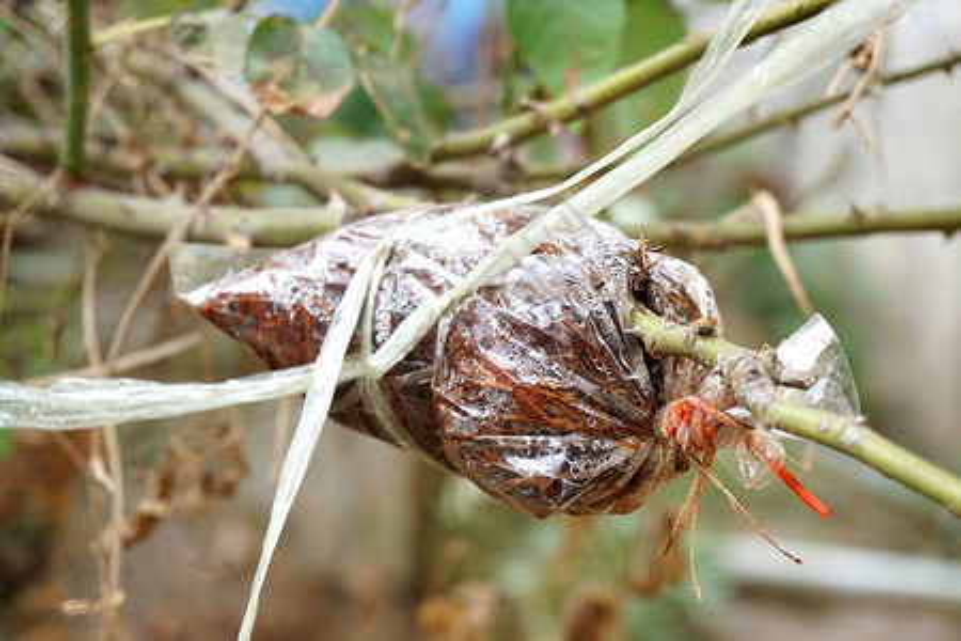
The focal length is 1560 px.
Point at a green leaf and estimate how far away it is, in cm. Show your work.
Location: (396, 105)
Endpoints: (370, 54), (426, 163)
Apparent size = √((426 - 370)² + (163 - 54)²) = 123 px
Actual size ≈ 3.6 cm
Distance = focal length × actual size / apparent size = 1560 × 3.6 / 123 = 45.7 cm
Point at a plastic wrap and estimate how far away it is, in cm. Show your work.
Location: (494, 353)
Endpoints: (191, 293), (695, 392)
Apparent size = √((695 - 191)² + (392 - 293)²) = 514 px
Actual size ≈ 11.3 cm
Distance = focal length × actual size / apparent size = 1560 × 11.3 / 514 = 34.3 cm
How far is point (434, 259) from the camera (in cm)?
35.8
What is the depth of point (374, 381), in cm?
36.0
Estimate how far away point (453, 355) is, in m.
0.35
